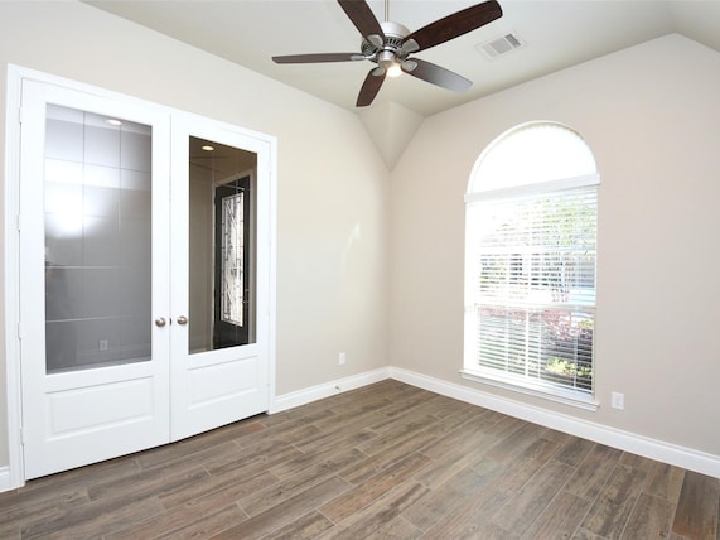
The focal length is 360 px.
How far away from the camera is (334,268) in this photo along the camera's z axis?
163 inches

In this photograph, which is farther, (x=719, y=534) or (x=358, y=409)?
(x=358, y=409)

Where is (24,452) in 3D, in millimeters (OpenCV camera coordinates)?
(-2155, 1173, 2431)

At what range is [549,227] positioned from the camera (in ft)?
11.0

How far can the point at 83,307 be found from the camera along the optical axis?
267cm

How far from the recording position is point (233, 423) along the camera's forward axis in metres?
3.37

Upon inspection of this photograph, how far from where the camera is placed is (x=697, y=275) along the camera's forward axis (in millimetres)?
2537

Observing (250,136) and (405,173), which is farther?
(405,173)

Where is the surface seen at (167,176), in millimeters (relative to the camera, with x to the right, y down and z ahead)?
(-1530, -748, 2962)

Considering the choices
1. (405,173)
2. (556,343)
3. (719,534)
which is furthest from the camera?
(405,173)

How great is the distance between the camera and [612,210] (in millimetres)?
2923

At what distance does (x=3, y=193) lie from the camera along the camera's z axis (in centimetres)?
237

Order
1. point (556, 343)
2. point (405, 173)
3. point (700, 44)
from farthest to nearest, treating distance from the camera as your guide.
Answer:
point (405, 173) → point (556, 343) → point (700, 44)

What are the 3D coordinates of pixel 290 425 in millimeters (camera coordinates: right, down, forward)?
(-619, 1401, 3307)

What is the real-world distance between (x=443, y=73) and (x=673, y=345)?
258 cm

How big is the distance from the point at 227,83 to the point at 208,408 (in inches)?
112

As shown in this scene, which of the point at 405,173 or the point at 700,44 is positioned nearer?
the point at 700,44

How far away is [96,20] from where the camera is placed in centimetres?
264

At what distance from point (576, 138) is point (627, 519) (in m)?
2.87

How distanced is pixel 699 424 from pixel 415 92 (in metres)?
3.65

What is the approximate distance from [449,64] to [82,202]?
3089mm

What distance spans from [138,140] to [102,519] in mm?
2520

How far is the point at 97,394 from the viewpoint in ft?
8.80
